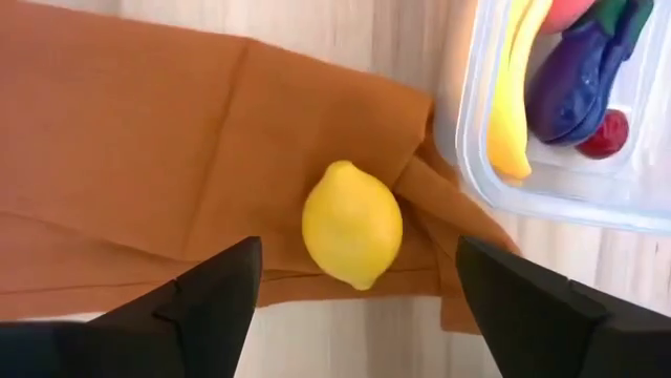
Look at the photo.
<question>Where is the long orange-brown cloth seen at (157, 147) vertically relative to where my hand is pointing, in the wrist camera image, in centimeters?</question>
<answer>up 2.2</answer>
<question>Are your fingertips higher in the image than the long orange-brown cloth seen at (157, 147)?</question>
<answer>No.</answer>
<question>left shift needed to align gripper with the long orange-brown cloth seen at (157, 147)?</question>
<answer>Yes.</answer>
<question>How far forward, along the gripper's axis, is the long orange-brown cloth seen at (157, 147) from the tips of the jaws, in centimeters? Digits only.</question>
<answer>4.9</answer>
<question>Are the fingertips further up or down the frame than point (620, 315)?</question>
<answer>Up.</answer>
